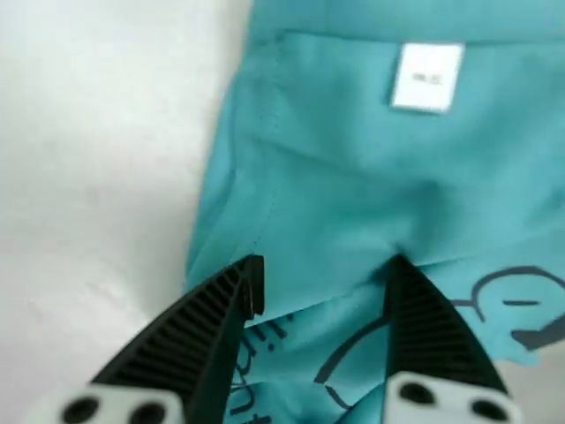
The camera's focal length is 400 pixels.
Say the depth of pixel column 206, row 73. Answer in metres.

About 0.130 metres

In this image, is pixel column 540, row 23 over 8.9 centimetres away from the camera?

Yes

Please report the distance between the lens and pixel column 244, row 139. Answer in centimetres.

About 13.4 centimetres

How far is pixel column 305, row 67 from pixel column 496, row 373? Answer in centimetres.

About 9.4 centimetres

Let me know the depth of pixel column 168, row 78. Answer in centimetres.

About 13.1 centimetres

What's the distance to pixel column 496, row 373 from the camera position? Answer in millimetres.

About 81 millimetres

